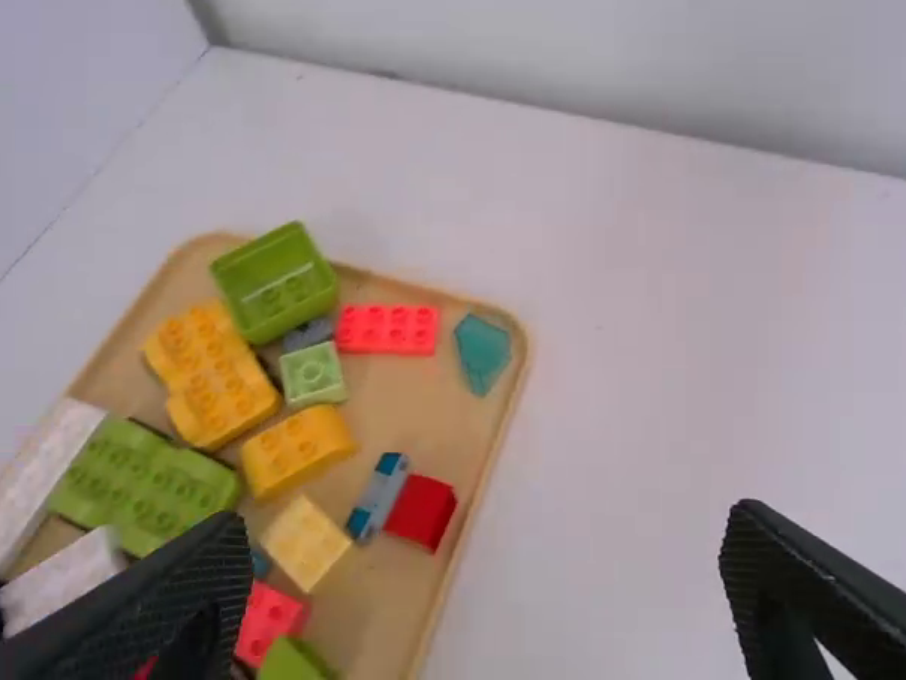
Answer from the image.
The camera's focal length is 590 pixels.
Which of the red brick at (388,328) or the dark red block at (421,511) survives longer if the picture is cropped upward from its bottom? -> The red brick
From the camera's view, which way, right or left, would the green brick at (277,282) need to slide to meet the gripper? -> Right
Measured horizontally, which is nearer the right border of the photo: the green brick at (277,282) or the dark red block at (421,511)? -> The dark red block
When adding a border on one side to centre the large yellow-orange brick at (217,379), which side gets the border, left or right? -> Left
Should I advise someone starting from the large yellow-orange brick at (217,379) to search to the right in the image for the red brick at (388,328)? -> Yes
